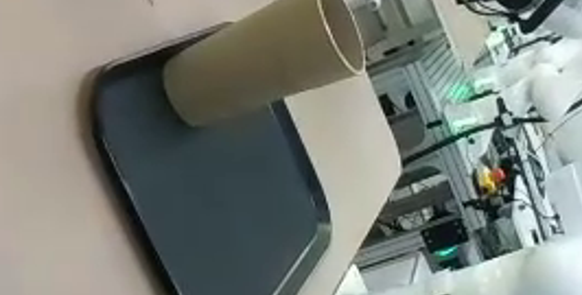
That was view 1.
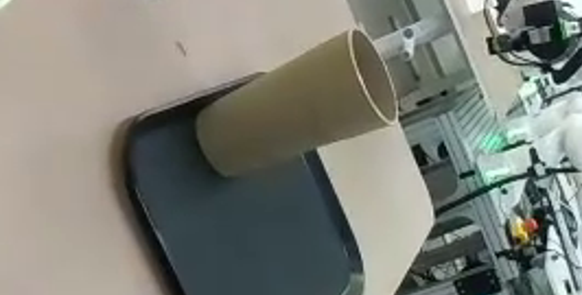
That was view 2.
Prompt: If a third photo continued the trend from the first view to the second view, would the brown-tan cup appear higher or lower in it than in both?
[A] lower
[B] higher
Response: A

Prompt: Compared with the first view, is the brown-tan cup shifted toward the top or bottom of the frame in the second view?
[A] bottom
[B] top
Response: A

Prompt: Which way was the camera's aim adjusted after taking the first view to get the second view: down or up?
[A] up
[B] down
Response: A

